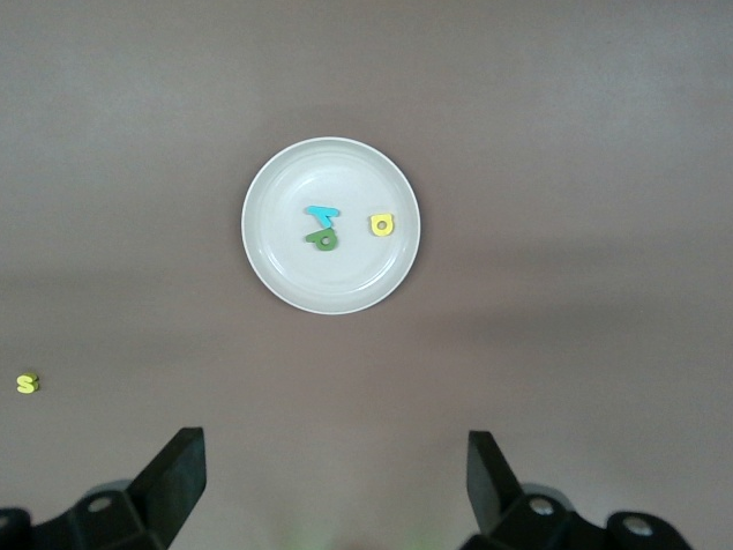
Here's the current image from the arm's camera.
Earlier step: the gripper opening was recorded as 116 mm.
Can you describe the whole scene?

The camera looks down at a smooth grayish-brown surface with a round white plate on it. Small blue, green and yellow letters lie on the plate, and a yellow letter lies on the surface to the left. Two black gripper fingers reach in from the bottom corners.

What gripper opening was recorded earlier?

116 mm

depth from camera for the beige plate seen at (344, 282)
(Unit: millimetres) No need to be exact.

533 millimeters

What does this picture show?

A white plate holding three small colored letters sits on a plain grayish-brown surface, with another letter off to the left and black gripper jaws at the bottom.

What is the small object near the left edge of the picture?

A yellow letter S

Measure how far the surface at (621, 339) and the surface at (620, 411) are from each other. (Unit: millimetres) No need to be exact.

106 millimeters

Give the depth of the surface at (55, 43) relative to the camera. (Unit: millimetres) No need to be exact.

467 millimeters

Please give distance of the beige plate seen at (344, 282) from the surface at (112, 213). (Unit: millimetres) No need to be exact.

279 millimeters

